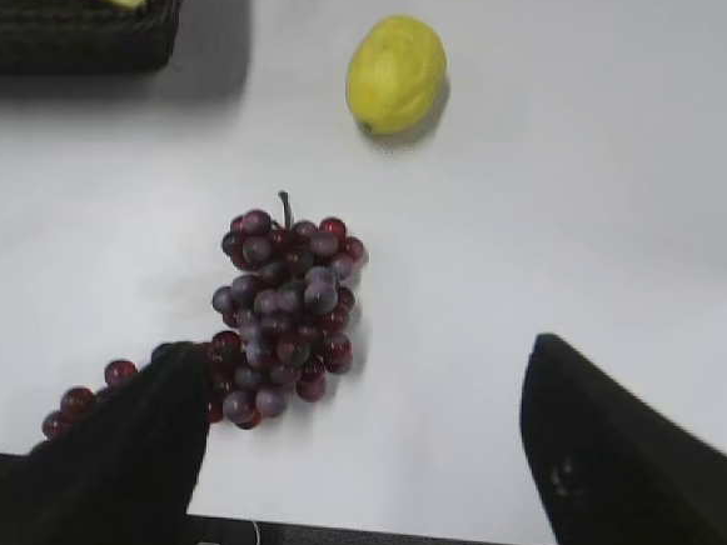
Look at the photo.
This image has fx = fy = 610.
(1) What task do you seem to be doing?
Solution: Picking up fruit from a table
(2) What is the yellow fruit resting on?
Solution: The yellow fruit is resting on a white tabletop.
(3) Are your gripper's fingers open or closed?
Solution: Open
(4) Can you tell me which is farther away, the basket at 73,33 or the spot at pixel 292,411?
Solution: the spot at pixel 292,411
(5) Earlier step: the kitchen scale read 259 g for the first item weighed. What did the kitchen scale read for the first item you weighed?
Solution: The kitchen scale read 259 g for the first item.
